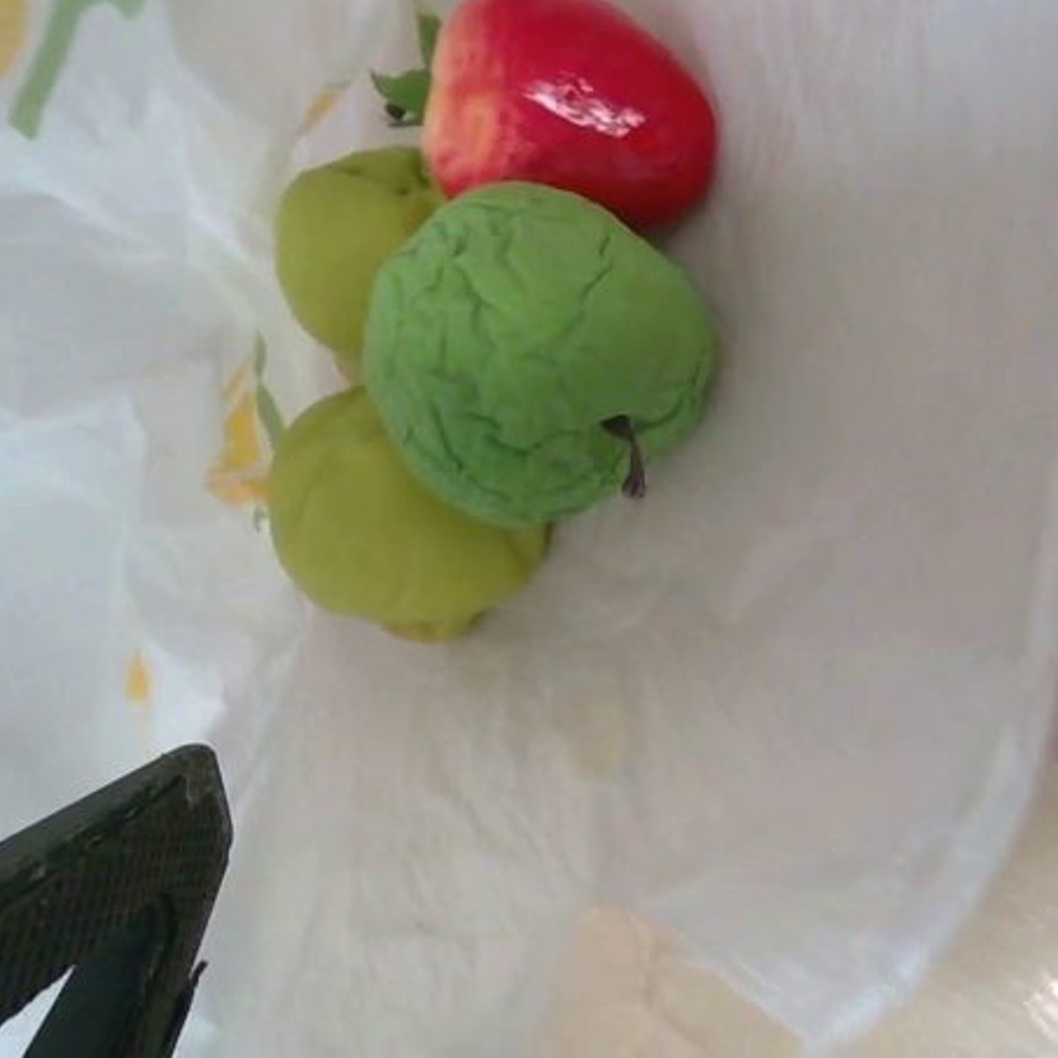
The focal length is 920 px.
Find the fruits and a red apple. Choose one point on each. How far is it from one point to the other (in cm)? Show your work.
Fruits: at (540, 346), depth: about 17.1 cm
Red apple: at (564, 101), depth: about 18.9 cm
Offset across the image: about 5.3 cm
Depth offset = 18.9 - 17.1 = 1.8 cm
Distance = sqrt(offset across the image^2 + depth offset^2) = sqrt(5.3^2 + 1.8^2) = 5.6 cm
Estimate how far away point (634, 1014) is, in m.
0.215
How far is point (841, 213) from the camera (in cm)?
18.2
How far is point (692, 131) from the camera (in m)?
0.197
